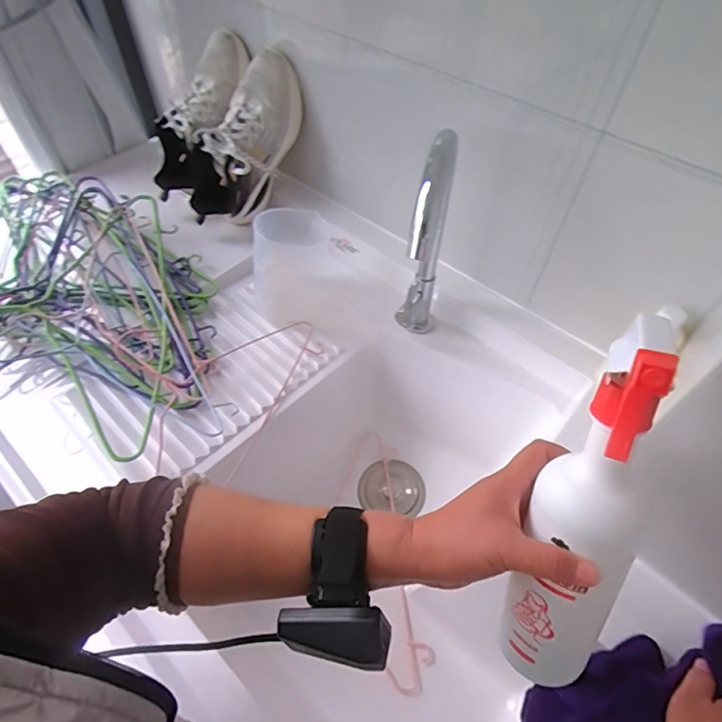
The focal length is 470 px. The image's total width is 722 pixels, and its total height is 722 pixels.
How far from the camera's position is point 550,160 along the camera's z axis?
1.692 feet

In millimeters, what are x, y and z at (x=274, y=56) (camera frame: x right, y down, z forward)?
(-136, -477, 732)

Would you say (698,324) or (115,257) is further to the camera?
(115,257)

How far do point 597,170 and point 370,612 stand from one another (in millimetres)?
491

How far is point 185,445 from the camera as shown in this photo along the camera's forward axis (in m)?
0.603

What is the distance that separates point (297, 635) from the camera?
0.985ft

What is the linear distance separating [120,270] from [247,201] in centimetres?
23.8

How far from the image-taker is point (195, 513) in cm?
30.8

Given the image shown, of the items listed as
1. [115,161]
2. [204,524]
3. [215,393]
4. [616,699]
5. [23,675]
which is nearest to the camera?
[23,675]

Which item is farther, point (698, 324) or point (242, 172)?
point (242, 172)

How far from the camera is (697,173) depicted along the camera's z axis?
18.10 inches

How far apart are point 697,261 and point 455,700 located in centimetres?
60.7

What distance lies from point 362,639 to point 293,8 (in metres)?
1.485

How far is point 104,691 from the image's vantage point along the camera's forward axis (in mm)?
188

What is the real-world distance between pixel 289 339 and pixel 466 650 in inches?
19.58

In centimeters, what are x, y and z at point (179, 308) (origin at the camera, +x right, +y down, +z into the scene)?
(-28.0, -8.2, 72.1)

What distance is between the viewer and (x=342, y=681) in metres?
0.606

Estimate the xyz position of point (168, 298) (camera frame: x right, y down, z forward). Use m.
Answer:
(-0.292, -0.095, 0.708)

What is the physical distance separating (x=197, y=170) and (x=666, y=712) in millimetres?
932

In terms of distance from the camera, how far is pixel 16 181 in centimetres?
82.0

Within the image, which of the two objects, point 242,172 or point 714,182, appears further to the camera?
point 242,172

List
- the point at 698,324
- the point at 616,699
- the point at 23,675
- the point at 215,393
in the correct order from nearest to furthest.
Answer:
the point at 23,675, the point at 616,699, the point at 698,324, the point at 215,393

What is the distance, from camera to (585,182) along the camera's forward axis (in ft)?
1.709
